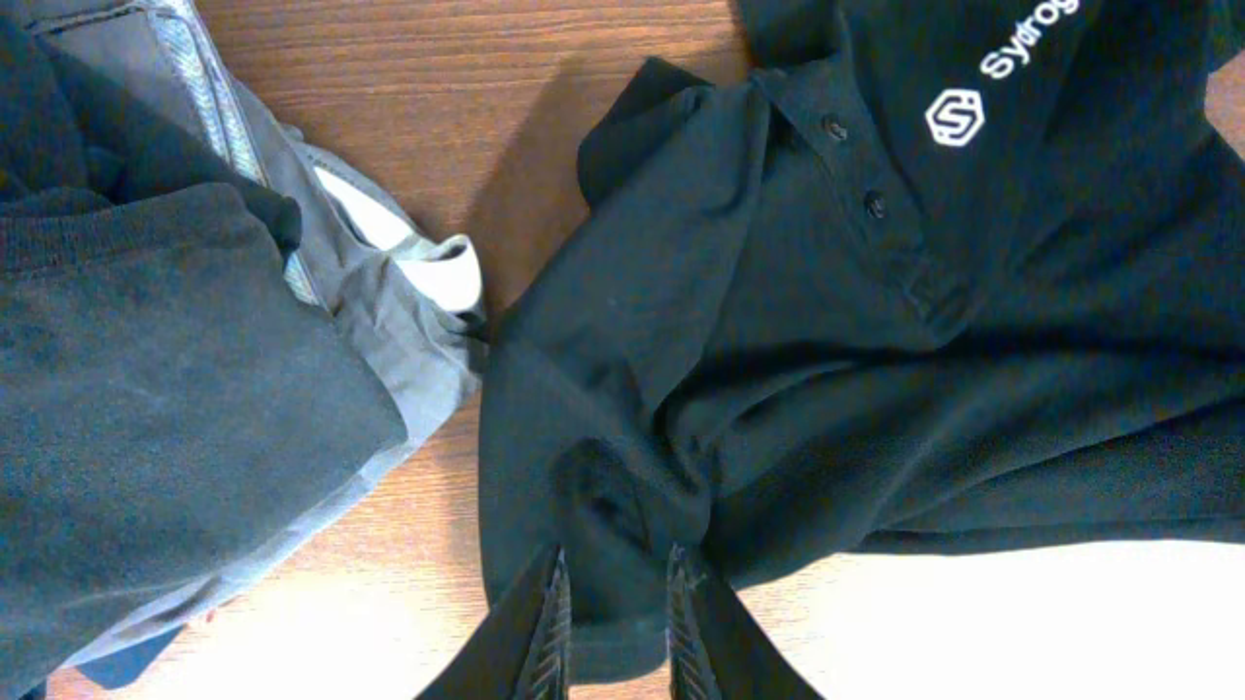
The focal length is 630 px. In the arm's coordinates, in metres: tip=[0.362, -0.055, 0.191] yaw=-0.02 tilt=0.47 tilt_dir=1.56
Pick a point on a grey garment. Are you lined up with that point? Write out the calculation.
Grey garment: at (141, 39)
Where the gripper would land: (623, 441)
Gap right in the picture ≈ -0.170 m
Gap up in the picture ≈ 0.142 m
Picture right, in the arm's axes = (cos(yaw), sin(yaw)) = (cos(-0.02), sin(-0.02)) = (1.000, -0.020)
Picture up, in the arm's axes = (-sin(yaw), cos(yaw)) = (0.020, 1.000)
Move = gap right * picture right + gap up * picture up = -0.170 * (1.000, -0.020) + 0.142 * (0.020, 1.000) = (-0.167, 0.145) m
New position = tip + move = (0.362, -0.055) + (-0.167, 0.145) = (0.195, 0.090) m
Length of the move = sqrt((-0.167)^2 + 0.145^2) = 0.221 m
Lined up (within 0.02 m)? 0.221 >= 0.02, so no
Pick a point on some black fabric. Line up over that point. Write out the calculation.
Black fabric: at (197, 409)
Where the gripper would land: (623, 441)
Gap right in the picture ≈ -0.127 m
Gap up in the picture ≈ 0.016 m
Picture right, in the arm's axes = (cos(yaw), sin(yaw)) = (cos(-0.02), sin(-0.02)) = (1.000, -0.020)
Picture up, in the arm's axes = (-sin(yaw), cos(yaw)) = (0.020, 1.000)
Move = gap right * picture right + gap up * picture up = -0.127 * (1.000, -0.020) + 0.016 * (0.020, 1.000) = (-0.127, 0.019) m
New position = tip + move = (0.362, -0.055) + (-0.127, 0.019) = (0.235, -0.036) m
Length of the move = sqrt((-0.127)^2 + 0.019^2) = 0.128 m
Already lined up (within 0.02 m)? 0.128 >= 0.02, so no
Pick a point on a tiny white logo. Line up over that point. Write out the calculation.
Tiny white logo: at (958, 113)
Where the gripper would land: (623, 441)
Gap right in the picture ≈ 0.141 m
Gap up in the picture ≈ 0.140 m
Picture right, in the arm's axes = (cos(yaw), sin(yaw)) = (cos(-0.02), sin(-0.02)) = (1.000, -0.020)
Picture up, in the arm's axes = (-sin(yaw), cos(yaw)) = (0.020, 1.000)
Move = gap right * picture right + gap up * picture up = 0.141 * (1.000, -0.020) + 0.140 * (0.020, 1.000) = (0.144, 0.137) m
New position = tip + move = (0.362, -0.055) + (0.144, 0.137) = (0.506, 0.082) m
Length of the move = sqrt(0.144^2 + 0.137^2) = 0.199 m
Already lined up (within 0.02 m)? 0.199 >= 0.02, so no
